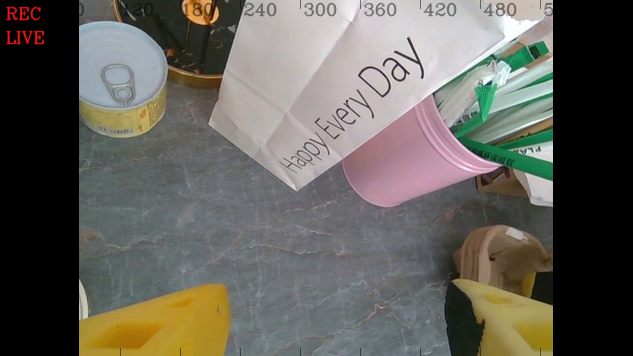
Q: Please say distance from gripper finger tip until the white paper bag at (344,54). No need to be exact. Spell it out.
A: fourteen centimetres
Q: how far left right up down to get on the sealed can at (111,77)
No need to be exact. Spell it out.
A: left: seventeen centimetres, up: one centimetre
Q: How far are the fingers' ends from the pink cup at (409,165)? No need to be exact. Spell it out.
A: twenty-four centimetres
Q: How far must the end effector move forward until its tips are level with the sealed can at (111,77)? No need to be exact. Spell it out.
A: twenty centimetres
